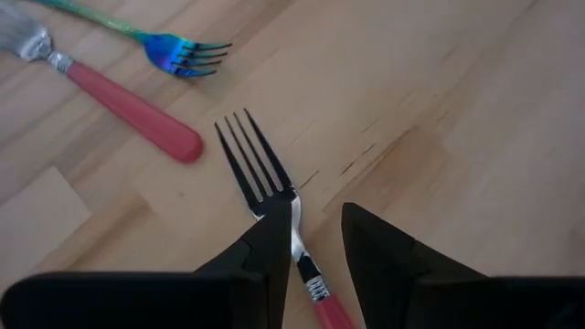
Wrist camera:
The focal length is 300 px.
<question>Looking at the picture, what's the actual width of the red handle near 177,140?</question>
<answer>1.6 centimetres</answer>
<question>Give the depth of the red handle near 177,140 relative to the camera.</question>
<answer>16.6 centimetres</answer>
<question>Say how far the red-handled fork near 332,314 is from the red handle near 177,140.</question>
<answer>12.2 centimetres</answer>
<question>From where this photo was taken, how far away is the red-handled fork near 332,314?</question>
<answer>13.9 centimetres</answer>
